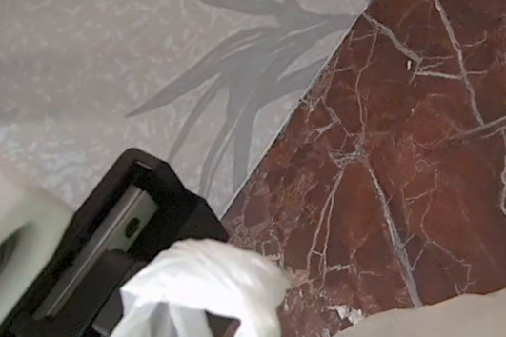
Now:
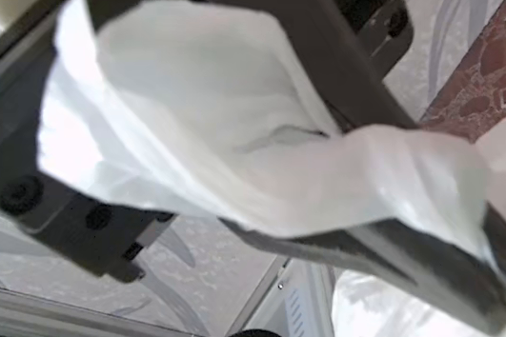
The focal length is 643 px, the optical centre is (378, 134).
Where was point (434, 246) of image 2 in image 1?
moved
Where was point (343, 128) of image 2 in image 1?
moved
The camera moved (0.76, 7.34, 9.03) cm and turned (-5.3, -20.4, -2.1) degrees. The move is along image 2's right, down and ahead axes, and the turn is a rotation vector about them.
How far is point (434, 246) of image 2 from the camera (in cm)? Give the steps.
Same point in image 1: it moved, so can't triangulate
Depth ≈ 10.0 cm
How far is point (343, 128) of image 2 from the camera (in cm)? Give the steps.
Same point in image 1: it moved, so can't triangulate
Depth ≈ 10.8 cm
